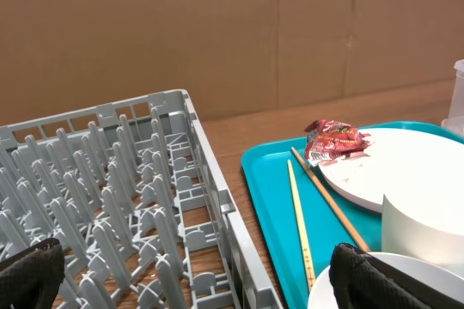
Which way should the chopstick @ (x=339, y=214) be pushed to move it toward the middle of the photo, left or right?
Left
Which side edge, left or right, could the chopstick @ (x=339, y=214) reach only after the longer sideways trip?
Left
